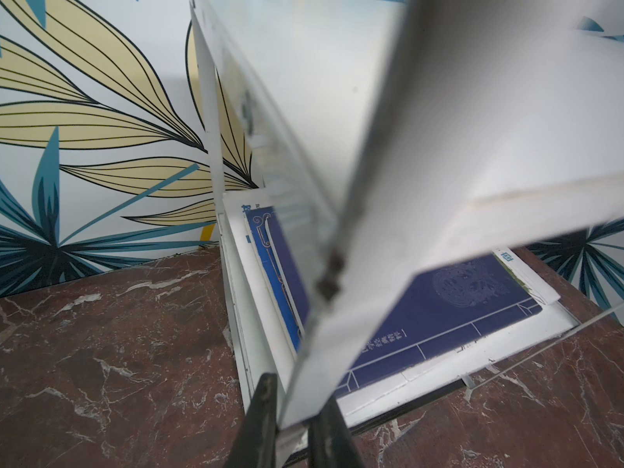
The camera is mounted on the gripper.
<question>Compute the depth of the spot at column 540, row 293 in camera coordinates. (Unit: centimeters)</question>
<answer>approximately 23 centimeters</answer>
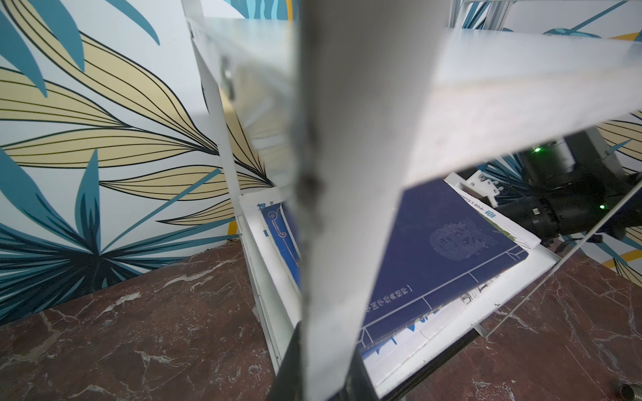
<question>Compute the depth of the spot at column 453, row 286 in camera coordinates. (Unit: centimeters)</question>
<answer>approximately 17 centimeters</answer>
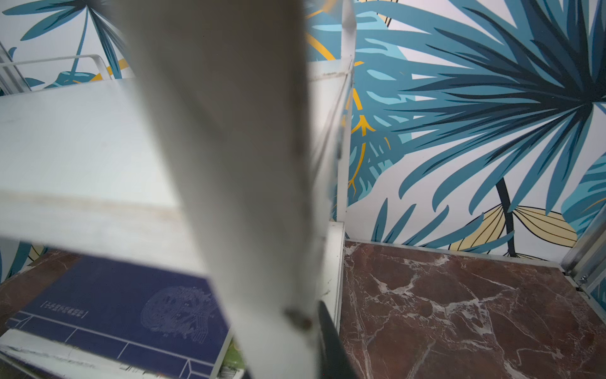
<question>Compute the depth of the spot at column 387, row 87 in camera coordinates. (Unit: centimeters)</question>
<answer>approximately 35 centimeters</answer>
